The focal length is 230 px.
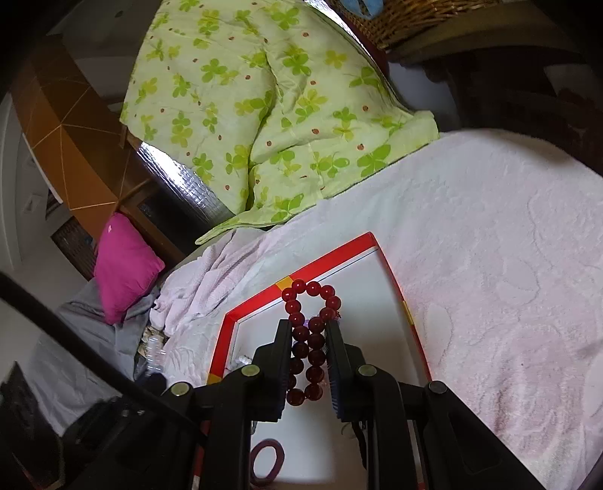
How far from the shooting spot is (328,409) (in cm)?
17.7

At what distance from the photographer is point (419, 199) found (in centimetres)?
30.7

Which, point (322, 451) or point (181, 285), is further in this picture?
point (181, 285)

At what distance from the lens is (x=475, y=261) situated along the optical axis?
18.8cm

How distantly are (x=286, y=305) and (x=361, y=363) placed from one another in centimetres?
6.3

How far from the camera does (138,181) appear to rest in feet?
2.60

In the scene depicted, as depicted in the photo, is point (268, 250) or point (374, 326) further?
point (268, 250)

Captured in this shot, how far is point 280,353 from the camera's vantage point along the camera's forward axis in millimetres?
90

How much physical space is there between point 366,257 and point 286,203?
0.39 meters

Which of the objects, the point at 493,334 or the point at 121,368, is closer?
the point at 493,334

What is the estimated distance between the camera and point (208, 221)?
97.7 centimetres

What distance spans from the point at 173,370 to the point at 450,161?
27.64 inches

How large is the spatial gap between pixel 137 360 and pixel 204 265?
1.406ft

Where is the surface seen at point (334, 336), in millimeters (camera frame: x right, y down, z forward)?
(13, 32, 102)

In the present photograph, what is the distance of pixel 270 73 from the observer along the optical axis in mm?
557

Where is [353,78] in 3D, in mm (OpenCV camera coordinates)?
(147, -578, 531)

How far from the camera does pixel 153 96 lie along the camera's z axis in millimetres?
581
